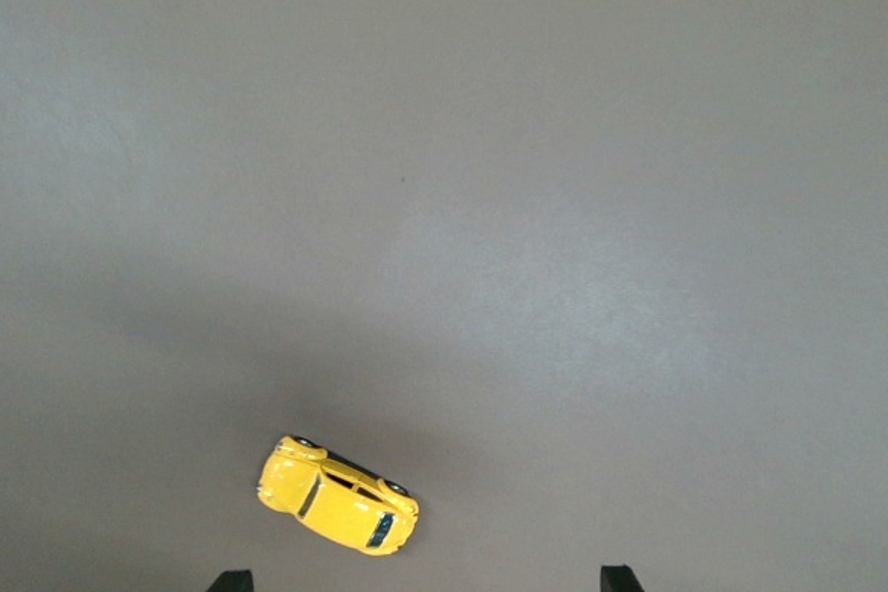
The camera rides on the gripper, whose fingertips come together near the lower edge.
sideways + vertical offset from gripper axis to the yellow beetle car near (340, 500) You'd move 67 millimetres to the left and 50 millimetres down.
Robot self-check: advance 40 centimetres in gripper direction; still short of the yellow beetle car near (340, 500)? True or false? False.
